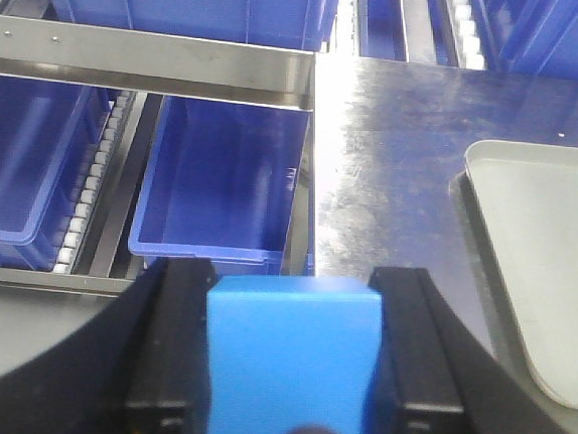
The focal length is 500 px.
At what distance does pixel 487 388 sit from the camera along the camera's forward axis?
3.14 inches

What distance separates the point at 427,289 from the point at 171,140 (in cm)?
104.3

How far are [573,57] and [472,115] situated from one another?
0.16 m

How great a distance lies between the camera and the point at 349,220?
41.6 centimetres

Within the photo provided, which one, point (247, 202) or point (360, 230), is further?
point (247, 202)

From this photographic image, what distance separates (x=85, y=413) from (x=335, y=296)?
0.153 feet

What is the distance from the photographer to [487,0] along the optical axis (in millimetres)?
685

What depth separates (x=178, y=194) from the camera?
111.7 cm

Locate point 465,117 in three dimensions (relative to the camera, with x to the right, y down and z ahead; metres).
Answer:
(0.184, -0.104, 0.522)

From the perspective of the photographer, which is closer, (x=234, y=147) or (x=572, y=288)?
(x=572, y=288)

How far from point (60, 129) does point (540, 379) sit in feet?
3.93

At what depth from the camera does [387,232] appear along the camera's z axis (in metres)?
0.41

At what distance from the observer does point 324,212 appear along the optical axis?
1.371 feet

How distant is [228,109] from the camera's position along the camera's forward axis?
126.2cm

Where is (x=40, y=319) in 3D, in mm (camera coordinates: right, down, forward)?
(-546, 225, 1107)

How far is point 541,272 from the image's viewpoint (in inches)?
15.50

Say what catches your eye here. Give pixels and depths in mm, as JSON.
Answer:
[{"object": "blue block", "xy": [295, 366], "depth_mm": 94}, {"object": "shelf rail", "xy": [137, 58], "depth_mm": 606}]

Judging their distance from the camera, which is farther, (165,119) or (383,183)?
(165,119)
